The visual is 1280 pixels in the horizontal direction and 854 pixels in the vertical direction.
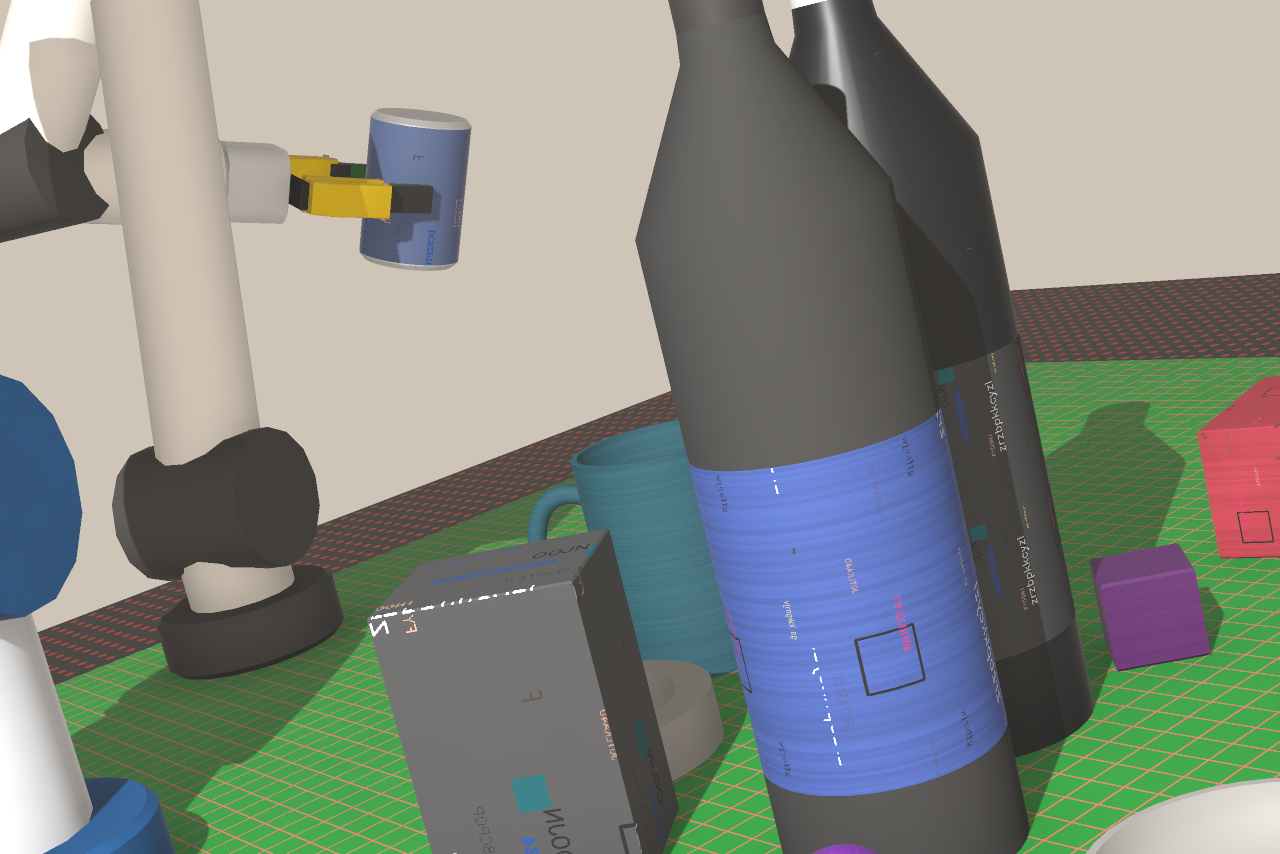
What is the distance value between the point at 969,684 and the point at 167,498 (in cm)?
61.3

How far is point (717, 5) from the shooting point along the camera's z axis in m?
0.59

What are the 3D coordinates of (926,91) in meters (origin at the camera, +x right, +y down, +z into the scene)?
(0.106, -0.125, 0.686)

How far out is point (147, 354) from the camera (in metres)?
1.10

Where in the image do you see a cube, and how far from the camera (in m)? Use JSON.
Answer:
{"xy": [1149, 607], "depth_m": 0.763}

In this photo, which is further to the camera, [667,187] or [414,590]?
[414,590]

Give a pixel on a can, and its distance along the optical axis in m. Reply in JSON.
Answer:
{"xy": [418, 161], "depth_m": 1.334}

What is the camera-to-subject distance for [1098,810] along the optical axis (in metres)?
0.65

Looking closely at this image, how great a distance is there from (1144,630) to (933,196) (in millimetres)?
217

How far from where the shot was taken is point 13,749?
0.76m

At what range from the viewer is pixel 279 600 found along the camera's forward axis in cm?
109.7

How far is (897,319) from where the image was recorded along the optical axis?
596 mm

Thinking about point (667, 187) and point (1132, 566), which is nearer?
point (667, 187)

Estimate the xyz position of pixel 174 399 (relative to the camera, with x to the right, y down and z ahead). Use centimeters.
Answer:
(-27.6, -1.6, 109.4)

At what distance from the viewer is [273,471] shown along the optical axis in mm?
1105

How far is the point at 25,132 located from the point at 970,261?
721 mm

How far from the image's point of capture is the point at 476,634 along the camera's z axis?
66.5 centimetres

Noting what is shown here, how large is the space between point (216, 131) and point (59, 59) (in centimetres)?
12.5

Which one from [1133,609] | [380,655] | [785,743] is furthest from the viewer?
[1133,609]
